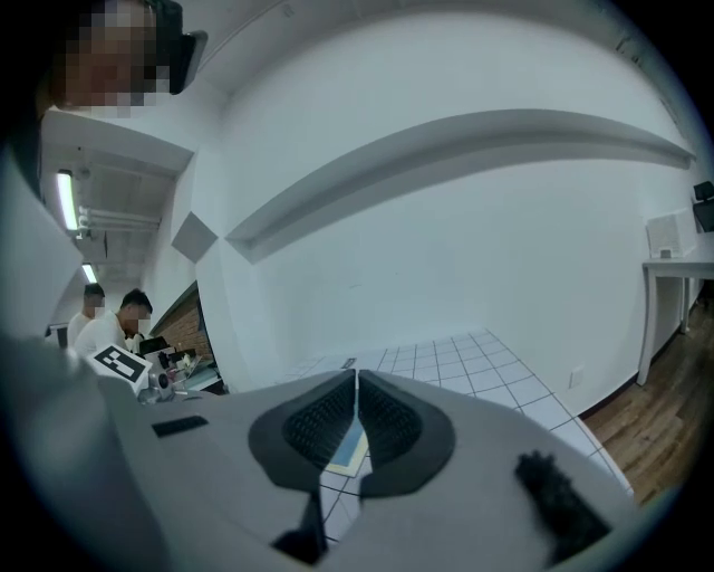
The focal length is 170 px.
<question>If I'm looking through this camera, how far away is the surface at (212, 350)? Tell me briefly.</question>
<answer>Approximately 86.4 cm.</answer>
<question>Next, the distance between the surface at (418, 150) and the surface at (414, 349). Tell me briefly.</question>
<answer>About 72.2 cm apart.</answer>
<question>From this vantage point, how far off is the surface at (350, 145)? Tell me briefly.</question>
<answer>Close to 46.2 cm.</answer>
